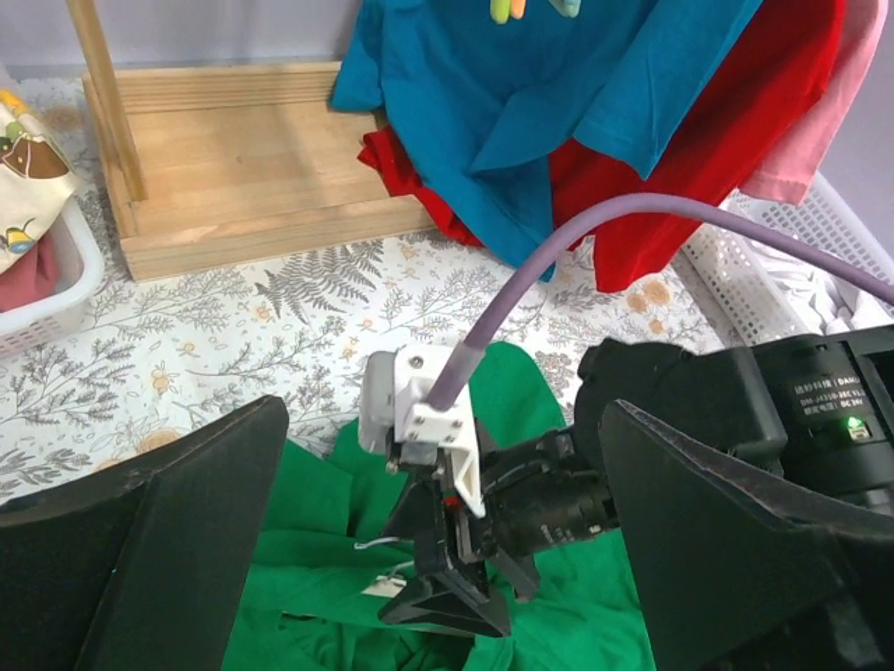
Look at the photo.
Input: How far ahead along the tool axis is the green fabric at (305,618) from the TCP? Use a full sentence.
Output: The axial distance from the jaws to the green fabric at (305,618) is 2.6 centimetres.
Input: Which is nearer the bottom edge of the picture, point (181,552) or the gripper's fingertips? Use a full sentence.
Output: Point (181,552) is nearer the bottom of the picture than the gripper's fingertips.
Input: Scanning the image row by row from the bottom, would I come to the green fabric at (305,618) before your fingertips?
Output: Yes.
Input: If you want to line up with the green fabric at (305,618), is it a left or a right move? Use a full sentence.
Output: The green fabric at (305,618) is positioned to the gripper's left.
